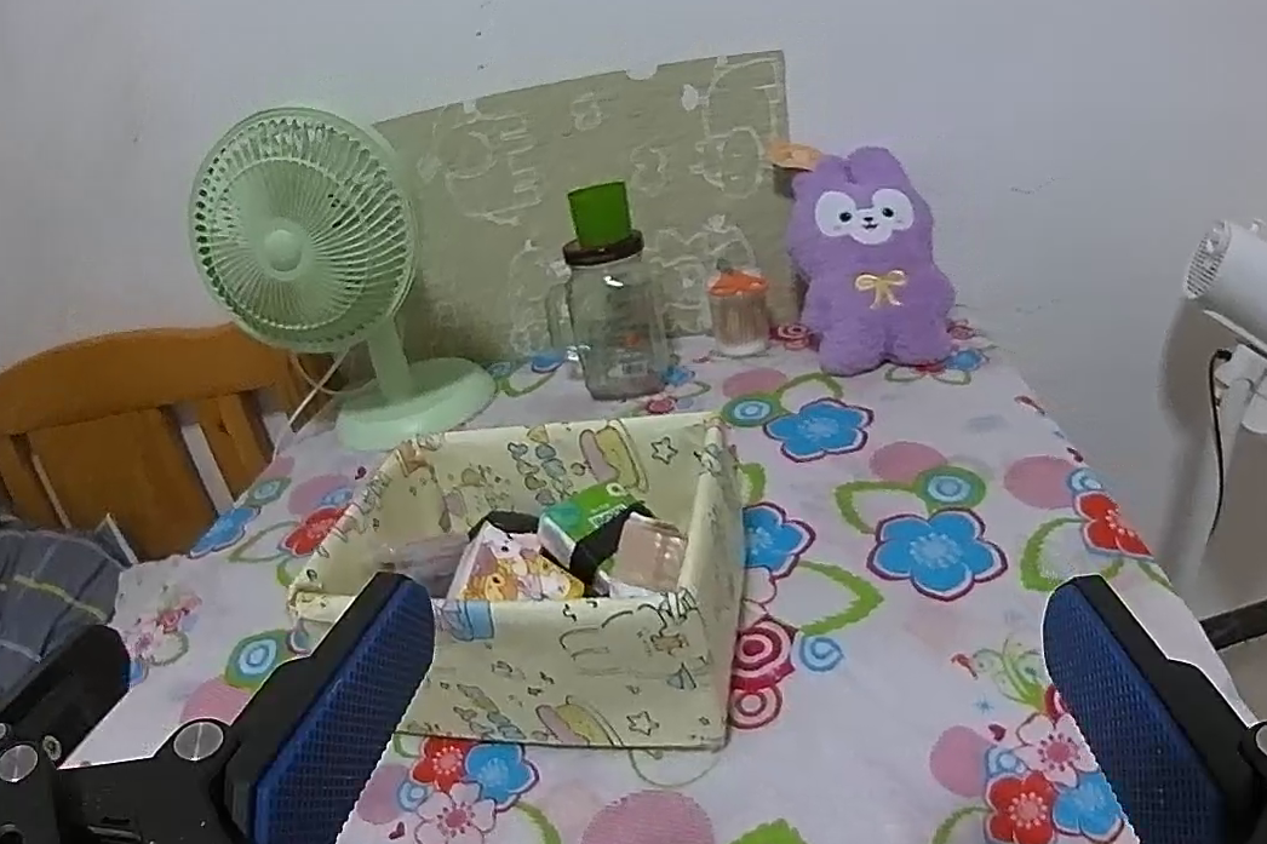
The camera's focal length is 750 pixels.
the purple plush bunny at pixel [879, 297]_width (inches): 4.6
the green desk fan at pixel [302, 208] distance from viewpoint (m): 0.495
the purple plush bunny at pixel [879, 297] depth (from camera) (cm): 62.2
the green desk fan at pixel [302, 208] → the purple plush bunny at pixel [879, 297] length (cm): 47.6
